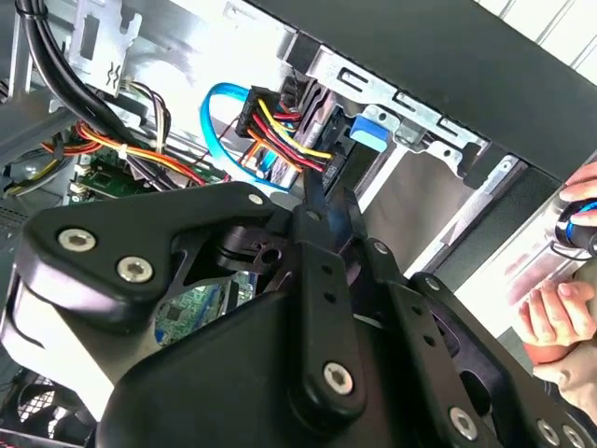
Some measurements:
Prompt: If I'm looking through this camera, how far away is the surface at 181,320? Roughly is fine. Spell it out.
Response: forty-three centimetres

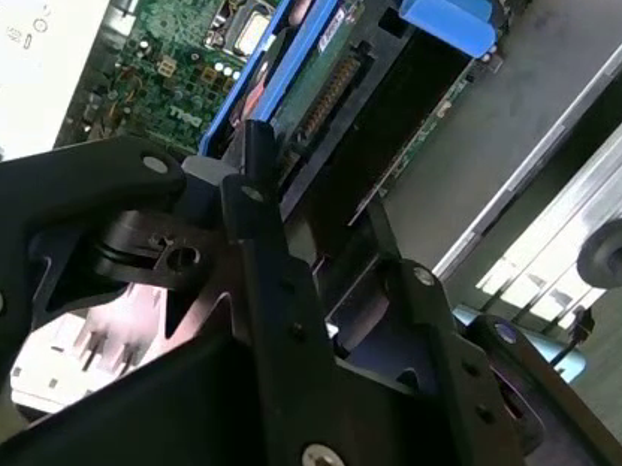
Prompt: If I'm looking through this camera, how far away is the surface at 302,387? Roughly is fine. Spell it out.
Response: eight centimetres

